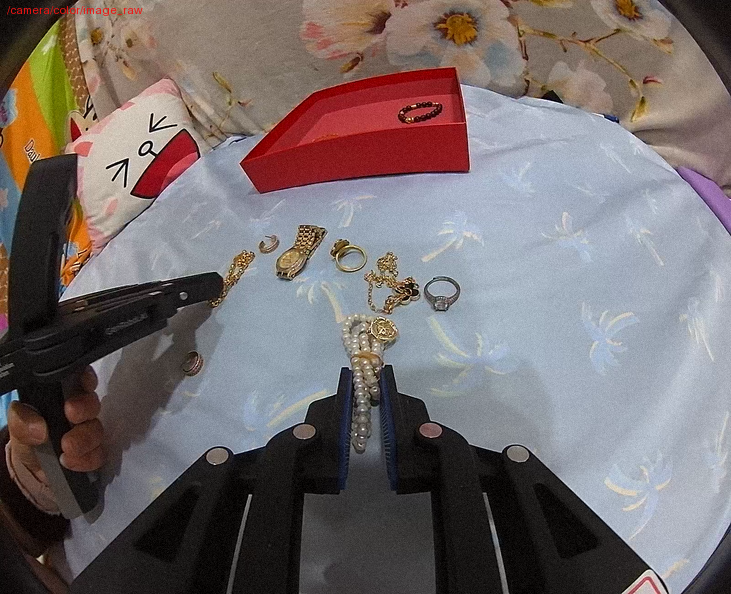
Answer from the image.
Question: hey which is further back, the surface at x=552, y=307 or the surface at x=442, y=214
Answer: the surface at x=442, y=214

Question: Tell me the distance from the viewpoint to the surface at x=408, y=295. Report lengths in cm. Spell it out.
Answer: sixteen centimetres

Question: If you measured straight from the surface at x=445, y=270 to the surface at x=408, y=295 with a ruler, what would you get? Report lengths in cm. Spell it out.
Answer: three centimetres

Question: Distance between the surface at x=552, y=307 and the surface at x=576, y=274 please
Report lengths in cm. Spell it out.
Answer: four centimetres

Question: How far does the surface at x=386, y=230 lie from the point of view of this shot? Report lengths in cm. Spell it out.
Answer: twenty centimetres

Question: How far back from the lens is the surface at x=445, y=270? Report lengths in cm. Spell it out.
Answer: seventeen centimetres

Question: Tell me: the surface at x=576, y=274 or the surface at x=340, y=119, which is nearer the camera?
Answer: the surface at x=576, y=274

